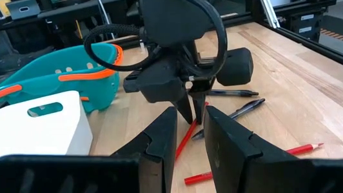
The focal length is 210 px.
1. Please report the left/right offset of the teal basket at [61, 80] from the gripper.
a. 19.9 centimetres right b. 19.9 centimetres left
b. 19.9 centimetres left
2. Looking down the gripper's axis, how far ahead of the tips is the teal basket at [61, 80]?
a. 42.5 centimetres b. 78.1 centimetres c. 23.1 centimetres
c. 23.1 centimetres
